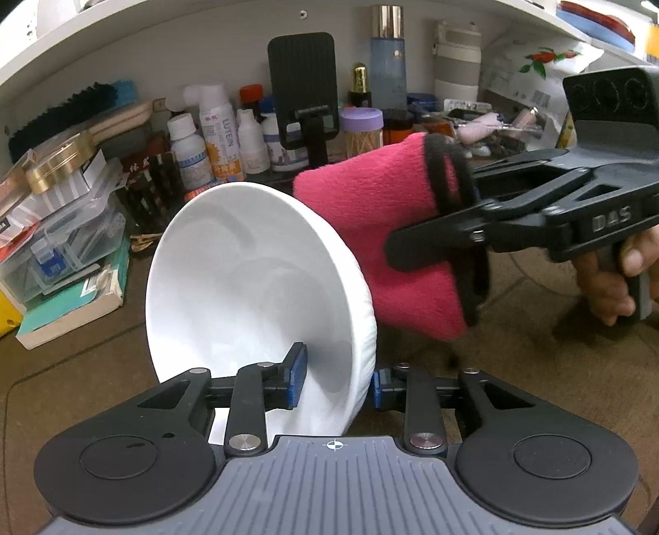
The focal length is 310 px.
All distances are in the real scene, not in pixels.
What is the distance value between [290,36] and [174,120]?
0.506 ft

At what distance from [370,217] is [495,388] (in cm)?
8.4

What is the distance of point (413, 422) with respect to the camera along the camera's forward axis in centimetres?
6.7

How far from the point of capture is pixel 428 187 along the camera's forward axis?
0.109m

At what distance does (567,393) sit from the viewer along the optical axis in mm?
147

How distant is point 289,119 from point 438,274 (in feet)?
0.725

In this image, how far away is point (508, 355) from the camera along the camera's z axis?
0.173m

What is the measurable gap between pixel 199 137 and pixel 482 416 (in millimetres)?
356

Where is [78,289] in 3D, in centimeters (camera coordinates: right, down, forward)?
(-23.7, 1.1, 20.9)

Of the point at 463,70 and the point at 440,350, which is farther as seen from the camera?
the point at 463,70

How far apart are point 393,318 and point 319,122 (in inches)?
8.69

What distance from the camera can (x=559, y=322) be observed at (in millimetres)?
185

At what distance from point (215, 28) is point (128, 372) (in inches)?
15.10

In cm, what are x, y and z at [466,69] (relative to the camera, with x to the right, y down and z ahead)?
(20.1, -32.1, 36.4)

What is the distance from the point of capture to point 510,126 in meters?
0.330

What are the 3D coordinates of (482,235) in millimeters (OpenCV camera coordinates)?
(56, -16, 107)

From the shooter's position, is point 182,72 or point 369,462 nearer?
point 369,462

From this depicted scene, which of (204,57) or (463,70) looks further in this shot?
(463,70)

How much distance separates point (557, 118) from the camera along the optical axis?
319 millimetres

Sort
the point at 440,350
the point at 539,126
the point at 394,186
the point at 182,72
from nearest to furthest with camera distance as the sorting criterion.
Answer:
the point at 394,186 < the point at 440,350 < the point at 182,72 < the point at 539,126

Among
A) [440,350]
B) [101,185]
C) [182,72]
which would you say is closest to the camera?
[440,350]

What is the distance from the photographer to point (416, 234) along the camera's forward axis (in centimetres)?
11.8

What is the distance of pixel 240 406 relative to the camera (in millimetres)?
73
